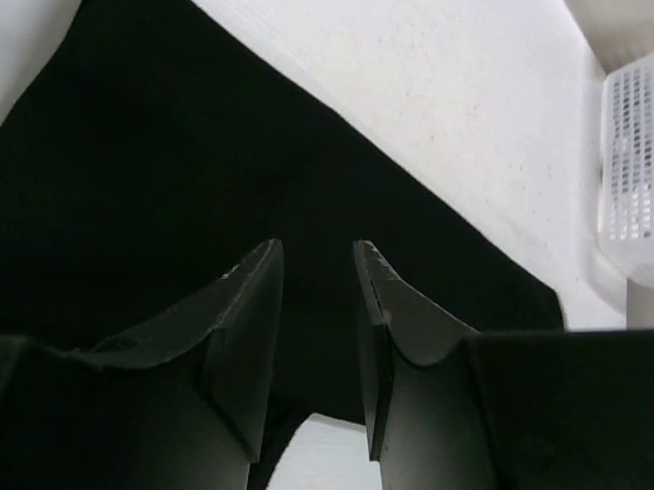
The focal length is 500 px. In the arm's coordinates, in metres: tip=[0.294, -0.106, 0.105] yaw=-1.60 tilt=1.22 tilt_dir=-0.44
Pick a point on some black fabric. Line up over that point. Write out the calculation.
Black fabric: at (157, 152)
Where the gripper would land: (160, 259)
Gap right in the picture: about -0.005 m
Gap up in the picture: about 0.046 m
Picture right, in the arm's axes = (cos(yaw), sin(yaw)) = (cos(-1.60), sin(-1.60)) = (-0.029, -1.000)
Picture up, in the arm's axes = (-sin(yaw), cos(yaw)) = (1.000, -0.029)
Move = gap right * picture right + gap up * picture up = -0.005 * (-0.029, -1.000) + 0.046 * (1.000, -0.029) = (0.046, 0.004) m
Goal = tip + move = (0.294, -0.106) + (0.046, 0.004) = (0.340, -0.102) m
Distance to move = sqrt(0.046^2 + 0.004^2) = 0.046 m
Lined up already (within 0.02 m)? 0.046 >= 0.02, so no
